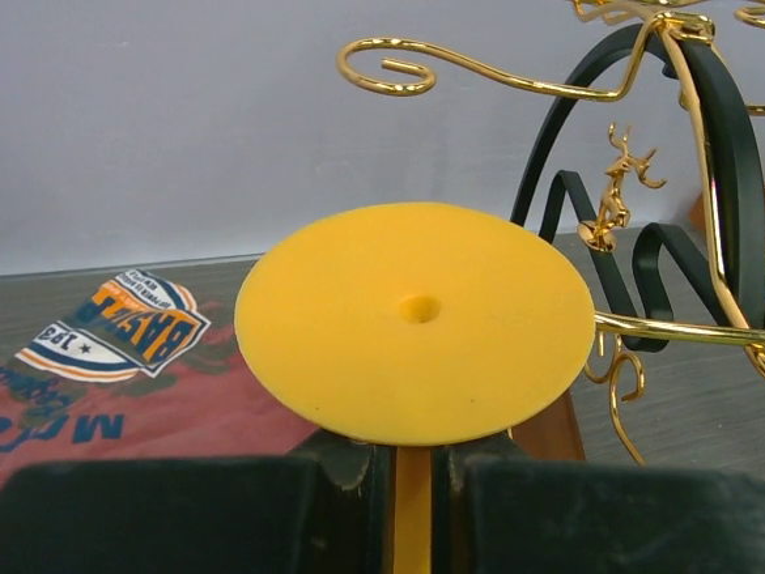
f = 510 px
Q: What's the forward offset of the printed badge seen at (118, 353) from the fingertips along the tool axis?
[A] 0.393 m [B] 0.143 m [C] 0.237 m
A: B
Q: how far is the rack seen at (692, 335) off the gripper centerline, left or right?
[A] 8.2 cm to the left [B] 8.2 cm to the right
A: B
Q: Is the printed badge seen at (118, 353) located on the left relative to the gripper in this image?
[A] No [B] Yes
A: B
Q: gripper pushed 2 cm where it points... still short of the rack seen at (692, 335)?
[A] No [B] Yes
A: A
